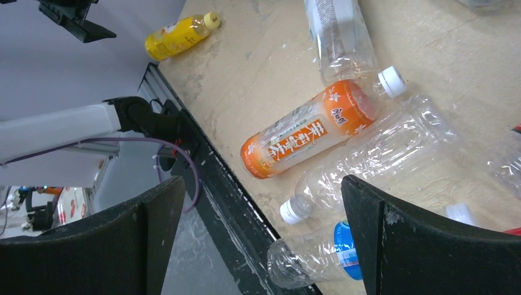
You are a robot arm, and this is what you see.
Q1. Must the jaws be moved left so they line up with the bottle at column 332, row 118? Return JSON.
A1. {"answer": false}

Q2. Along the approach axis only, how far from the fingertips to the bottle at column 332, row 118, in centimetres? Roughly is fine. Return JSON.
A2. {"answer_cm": 12}

